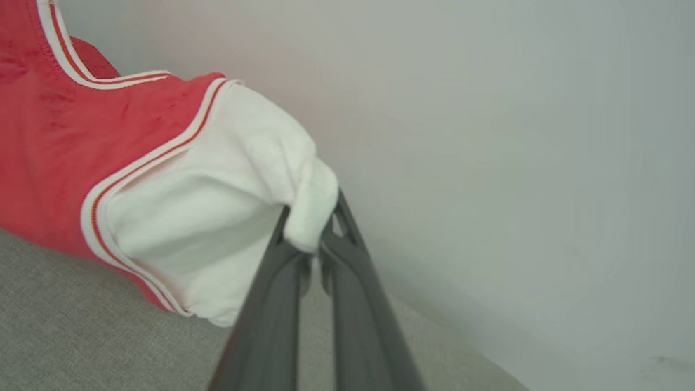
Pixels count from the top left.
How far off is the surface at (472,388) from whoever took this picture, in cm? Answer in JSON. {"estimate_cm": 33.1}
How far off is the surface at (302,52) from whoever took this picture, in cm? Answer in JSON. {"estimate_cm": 32.3}
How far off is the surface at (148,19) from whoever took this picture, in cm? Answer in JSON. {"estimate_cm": 34.6}
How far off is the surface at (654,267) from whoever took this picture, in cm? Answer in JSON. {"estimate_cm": 37.4}
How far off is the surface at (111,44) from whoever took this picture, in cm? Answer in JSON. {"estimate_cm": 38.2}
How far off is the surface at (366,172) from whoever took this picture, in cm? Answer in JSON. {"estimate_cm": 39.6}
